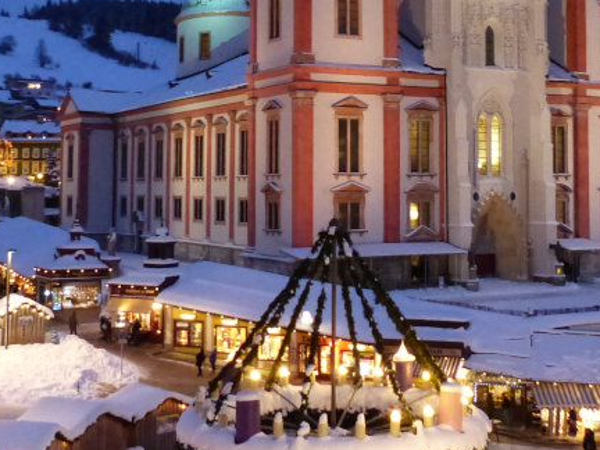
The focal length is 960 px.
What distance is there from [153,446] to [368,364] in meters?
8.65

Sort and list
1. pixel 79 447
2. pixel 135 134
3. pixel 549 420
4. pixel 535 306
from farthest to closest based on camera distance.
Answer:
pixel 135 134, pixel 535 306, pixel 549 420, pixel 79 447

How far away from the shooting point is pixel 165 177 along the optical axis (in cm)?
5378

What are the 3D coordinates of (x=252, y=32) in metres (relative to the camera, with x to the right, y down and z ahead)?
(-2.19, -8.83, 43.81)

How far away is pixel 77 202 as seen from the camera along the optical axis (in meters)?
63.4

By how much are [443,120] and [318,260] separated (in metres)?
24.3

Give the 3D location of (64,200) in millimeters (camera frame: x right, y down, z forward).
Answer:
(-15514, -1770, 65872)

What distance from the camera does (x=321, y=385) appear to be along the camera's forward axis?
76.4 ft

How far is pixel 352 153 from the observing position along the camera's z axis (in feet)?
134

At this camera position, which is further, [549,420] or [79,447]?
[549,420]

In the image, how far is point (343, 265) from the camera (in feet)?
83.3

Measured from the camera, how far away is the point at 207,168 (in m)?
48.3

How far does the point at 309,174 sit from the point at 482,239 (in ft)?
31.3

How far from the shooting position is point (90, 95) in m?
64.6

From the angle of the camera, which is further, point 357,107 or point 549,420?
point 357,107

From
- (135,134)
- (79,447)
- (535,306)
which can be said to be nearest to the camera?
(79,447)

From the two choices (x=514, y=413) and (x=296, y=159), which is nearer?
(x=514, y=413)

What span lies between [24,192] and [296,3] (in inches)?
1688

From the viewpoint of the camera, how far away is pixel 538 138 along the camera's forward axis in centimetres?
4278

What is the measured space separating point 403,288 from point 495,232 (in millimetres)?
6798

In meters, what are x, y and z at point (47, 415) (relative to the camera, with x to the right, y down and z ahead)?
(-5.34, 4.01, 21.84)

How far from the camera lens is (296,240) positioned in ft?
130

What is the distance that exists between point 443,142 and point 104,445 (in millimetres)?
23638
